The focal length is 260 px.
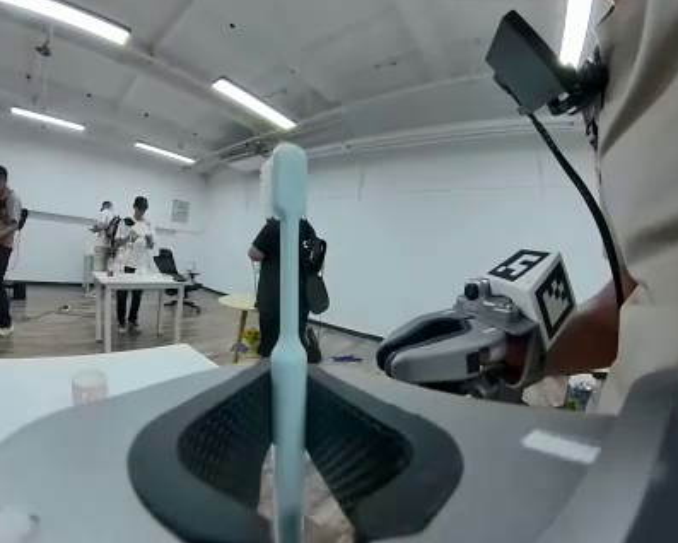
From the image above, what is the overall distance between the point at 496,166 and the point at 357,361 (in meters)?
3.015

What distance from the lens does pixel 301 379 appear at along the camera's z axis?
0.090 meters

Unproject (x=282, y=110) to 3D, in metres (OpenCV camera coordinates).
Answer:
(-0.888, -2.773, 3.811)

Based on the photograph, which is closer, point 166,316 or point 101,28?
point 101,28

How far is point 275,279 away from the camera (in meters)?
1.775

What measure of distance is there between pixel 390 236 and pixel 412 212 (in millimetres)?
465

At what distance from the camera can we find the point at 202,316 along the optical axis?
3.771 metres

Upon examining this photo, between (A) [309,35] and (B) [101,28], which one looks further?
(A) [309,35]

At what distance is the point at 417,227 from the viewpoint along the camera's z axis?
141.15 inches

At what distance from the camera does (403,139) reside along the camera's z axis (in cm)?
308.4

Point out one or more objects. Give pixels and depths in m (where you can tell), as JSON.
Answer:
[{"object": "cup", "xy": [89, 385], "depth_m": 0.380}, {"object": "table", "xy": [12, 403]}, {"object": "light blue toothbrush", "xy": [287, 369], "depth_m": 0.088}]

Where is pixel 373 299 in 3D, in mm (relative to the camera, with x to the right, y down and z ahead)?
(509, 420, 3889)

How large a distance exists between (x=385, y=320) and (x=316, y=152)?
2.710 metres

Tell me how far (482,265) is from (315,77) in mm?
3425

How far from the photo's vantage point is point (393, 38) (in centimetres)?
240.9

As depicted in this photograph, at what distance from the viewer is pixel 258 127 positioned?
3873 mm

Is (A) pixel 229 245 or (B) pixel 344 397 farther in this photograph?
(A) pixel 229 245

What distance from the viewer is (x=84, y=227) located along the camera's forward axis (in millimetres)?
3655
